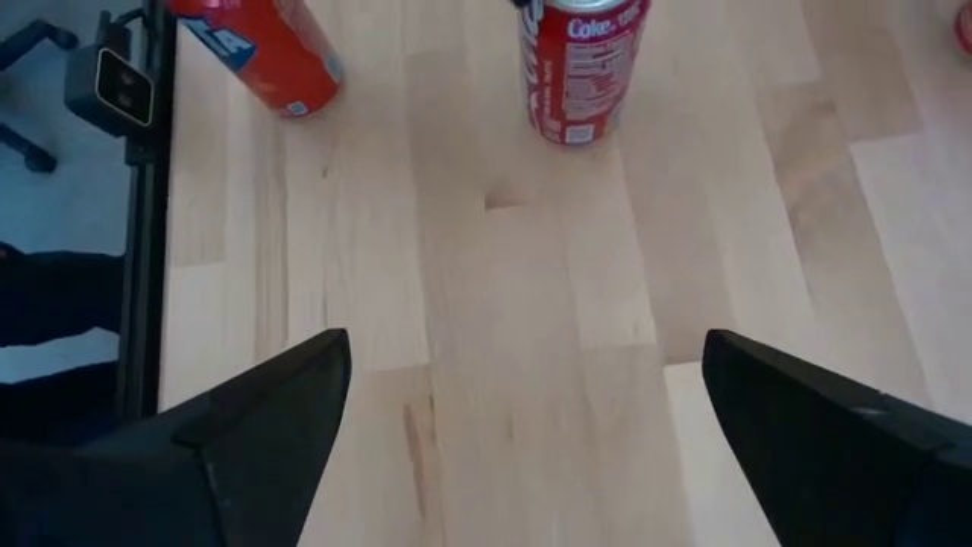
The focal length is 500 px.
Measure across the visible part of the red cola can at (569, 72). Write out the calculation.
True span: about 5.8 cm
Endpoints: (524, 72), (631, 72)
Span in pixels = 631 - 524 = 107 px
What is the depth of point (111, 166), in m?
1.374
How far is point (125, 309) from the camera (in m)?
0.346
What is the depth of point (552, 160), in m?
0.334
